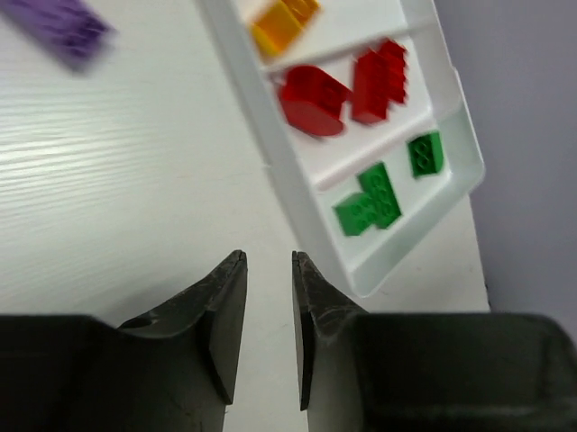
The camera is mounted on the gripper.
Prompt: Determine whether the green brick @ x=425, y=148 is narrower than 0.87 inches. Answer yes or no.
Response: no

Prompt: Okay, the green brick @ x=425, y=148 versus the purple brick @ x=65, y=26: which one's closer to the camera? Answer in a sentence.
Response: It looks like the purple brick is nearer.

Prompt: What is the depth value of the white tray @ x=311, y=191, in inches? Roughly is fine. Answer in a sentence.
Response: It's roughly 11 inches from the lens.

